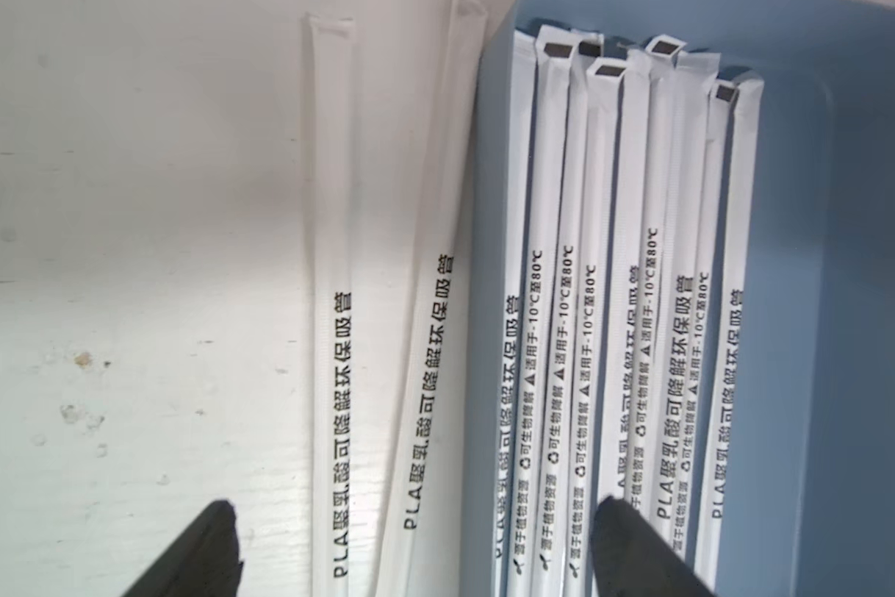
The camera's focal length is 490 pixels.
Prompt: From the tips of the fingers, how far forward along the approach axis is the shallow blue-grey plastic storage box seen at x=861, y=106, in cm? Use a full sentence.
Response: In the pointing direction, the distance still to close between the jaws and the shallow blue-grey plastic storage box seen at x=861, y=106 is 15 centimeters.

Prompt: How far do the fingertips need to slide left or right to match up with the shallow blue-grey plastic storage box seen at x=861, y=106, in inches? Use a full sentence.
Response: To line the gripper up with the shallow blue-grey plastic storage box seen at x=861, y=106, it needs to move 7 inches to the right.

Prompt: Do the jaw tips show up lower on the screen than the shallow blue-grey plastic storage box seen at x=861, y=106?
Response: Yes.

